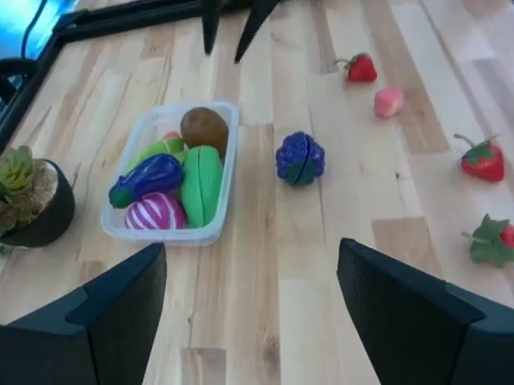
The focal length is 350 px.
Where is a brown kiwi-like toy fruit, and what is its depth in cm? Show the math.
Pixel: (203, 124)
Edge pixels: (181, 123), (227, 137)
Apparent span = sqrt((227 - 181)**2 + (137 - 123)**2) = 48 px
Real span ~ 5.1 cm
Depth = focal length * real span / apparent span = 350 * 5.1 / 48 = 37.2 cm
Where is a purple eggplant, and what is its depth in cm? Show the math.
Pixel: (155, 176)
Edge pixels: (110, 191), (181, 166)
Apparent span = sqrt((181 - 110)**2 + (191 - 166)**2) = 75 px
Real span ~ 7.2 cm
Depth = focal length * real span / apparent span = 350 * 7.2 / 75 = 33.6 cm
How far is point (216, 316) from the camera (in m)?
0.31
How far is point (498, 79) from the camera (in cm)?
38.8
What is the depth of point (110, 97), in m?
0.54
